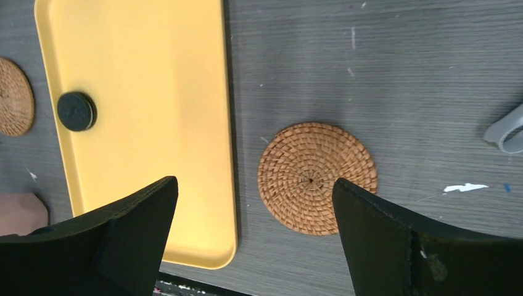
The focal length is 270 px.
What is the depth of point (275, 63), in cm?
23.5
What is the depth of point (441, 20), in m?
0.19
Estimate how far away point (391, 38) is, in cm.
20.6
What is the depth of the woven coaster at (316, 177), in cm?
25.4
